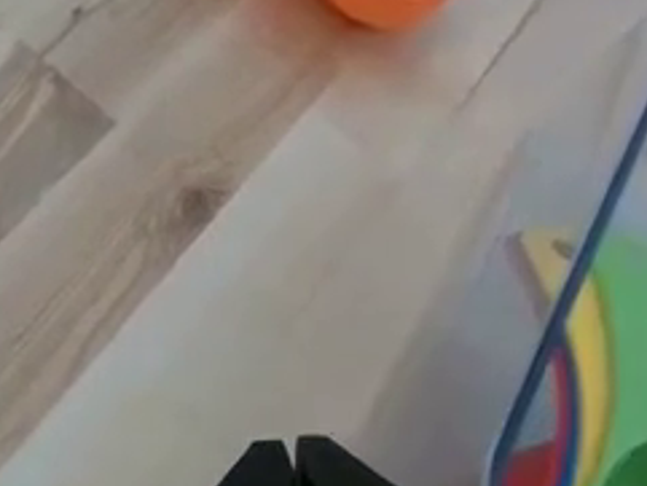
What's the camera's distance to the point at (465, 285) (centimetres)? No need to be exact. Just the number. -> 32
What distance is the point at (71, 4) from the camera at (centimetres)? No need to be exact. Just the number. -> 29
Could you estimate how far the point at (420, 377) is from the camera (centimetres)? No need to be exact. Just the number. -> 30
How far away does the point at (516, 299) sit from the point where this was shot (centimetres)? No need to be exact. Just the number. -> 33
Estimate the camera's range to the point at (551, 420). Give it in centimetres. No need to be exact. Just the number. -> 25
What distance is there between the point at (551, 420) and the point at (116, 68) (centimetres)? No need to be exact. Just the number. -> 17
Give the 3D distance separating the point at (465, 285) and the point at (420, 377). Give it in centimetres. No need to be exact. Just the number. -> 4
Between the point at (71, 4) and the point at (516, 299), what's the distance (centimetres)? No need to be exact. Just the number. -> 19
